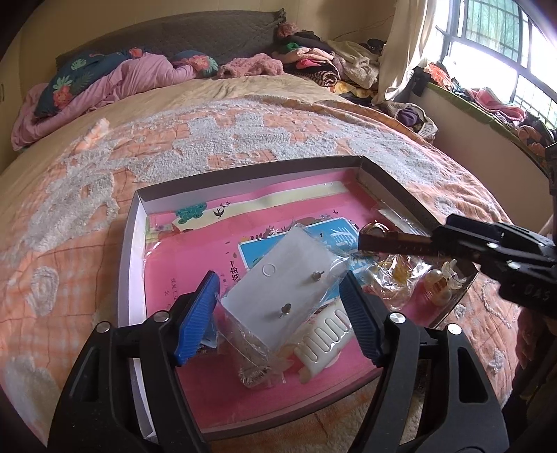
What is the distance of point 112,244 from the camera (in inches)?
7.06

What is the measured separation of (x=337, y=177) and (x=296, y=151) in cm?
10.1

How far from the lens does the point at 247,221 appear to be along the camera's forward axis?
0.731 feet

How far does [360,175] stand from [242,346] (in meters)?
0.268

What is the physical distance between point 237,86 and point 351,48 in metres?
1.233

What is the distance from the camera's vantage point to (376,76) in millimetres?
1230

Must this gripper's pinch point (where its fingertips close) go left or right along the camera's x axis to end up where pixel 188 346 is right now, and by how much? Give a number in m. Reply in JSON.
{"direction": "left", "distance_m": 0.034}

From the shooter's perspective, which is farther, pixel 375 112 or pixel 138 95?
pixel 138 95

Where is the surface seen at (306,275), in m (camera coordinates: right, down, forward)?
(0.015, 0.029, 0.113)

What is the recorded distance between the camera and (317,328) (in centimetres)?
11.0

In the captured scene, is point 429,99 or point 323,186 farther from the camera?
point 429,99

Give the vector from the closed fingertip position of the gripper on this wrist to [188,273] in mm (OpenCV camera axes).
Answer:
(-77, 9, 41)

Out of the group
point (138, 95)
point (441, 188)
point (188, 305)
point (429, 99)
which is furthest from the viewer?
point (429, 99)

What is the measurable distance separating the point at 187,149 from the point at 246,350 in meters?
0.327

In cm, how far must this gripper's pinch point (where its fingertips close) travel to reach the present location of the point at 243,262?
6.0

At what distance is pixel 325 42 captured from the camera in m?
1.359

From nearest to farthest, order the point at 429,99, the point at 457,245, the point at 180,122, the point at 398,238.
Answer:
the point at 457,245, the point at 398,238, the point at 180,122, the point at 429,99

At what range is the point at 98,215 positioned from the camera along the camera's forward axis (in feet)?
0.675

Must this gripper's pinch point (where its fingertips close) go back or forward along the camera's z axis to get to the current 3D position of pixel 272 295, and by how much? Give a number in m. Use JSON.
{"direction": "back", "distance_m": 0.024}

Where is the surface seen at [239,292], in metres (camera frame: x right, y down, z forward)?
(-0.020, 0.036, 0.106)

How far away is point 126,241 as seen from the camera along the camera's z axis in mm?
150

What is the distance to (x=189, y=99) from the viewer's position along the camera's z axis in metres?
0.626

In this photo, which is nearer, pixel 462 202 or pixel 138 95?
pixel 462 202

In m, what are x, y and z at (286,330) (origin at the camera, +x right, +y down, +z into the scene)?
(0.004, 0.054, 0.098)

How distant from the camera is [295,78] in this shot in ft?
3.327

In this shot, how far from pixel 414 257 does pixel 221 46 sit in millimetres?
1929

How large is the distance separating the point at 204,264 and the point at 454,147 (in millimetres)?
1795
